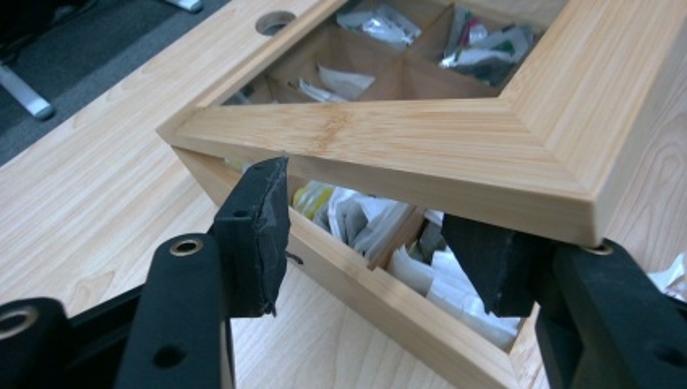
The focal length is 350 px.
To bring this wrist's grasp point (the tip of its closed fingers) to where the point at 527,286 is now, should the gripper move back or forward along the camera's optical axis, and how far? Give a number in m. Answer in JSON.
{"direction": "back", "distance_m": 0.032}

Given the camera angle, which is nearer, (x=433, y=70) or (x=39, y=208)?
(x=433, y=70)

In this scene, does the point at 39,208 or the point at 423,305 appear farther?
the point at 39,208

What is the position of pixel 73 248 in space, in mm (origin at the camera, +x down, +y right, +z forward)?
(43, -210, 272)

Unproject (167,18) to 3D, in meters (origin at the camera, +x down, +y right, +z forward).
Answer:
(-0.820, -0.813, 1.626)

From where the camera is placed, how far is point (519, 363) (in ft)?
0.46

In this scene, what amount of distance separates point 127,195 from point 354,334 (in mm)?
221

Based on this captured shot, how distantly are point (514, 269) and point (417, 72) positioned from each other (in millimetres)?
196

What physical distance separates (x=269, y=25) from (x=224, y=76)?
0.21m

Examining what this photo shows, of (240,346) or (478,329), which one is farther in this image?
(240,346)

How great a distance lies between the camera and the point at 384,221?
0.19m

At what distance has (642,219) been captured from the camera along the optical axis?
24.4 centimetres

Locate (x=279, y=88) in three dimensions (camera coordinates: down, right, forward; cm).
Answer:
(-7.3, -4.3, 24.2)

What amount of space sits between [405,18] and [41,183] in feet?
1.16

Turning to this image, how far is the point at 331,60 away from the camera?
287mm

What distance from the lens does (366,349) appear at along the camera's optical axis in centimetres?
21.7

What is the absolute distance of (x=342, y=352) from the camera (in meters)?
0.22

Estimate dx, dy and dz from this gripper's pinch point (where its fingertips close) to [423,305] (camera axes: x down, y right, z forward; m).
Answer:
(0.043, 0.026, 0.043)

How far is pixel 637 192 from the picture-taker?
255 mm

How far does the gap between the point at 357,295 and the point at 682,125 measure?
0.30 meters

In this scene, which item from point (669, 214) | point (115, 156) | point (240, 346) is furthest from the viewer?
point (115, 156)

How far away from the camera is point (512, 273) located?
79mm

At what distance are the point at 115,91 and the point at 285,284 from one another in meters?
0.29

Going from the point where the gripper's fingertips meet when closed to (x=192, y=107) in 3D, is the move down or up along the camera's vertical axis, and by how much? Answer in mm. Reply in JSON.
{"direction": "up", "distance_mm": 61}

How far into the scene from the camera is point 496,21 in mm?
257

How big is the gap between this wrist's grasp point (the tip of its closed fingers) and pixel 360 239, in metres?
0.09

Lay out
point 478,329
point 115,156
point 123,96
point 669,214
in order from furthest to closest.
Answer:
1. point 123,96
2. point 115,156
3. point 669,214
4. point 478,329
